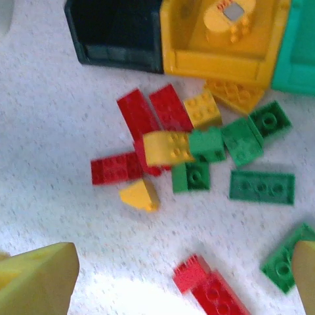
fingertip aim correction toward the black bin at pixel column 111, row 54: 0.088 metres to the left and 0.050 metres up
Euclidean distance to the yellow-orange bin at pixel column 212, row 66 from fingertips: 0.232 metres
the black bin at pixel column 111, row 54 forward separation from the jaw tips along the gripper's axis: 0.269 metres
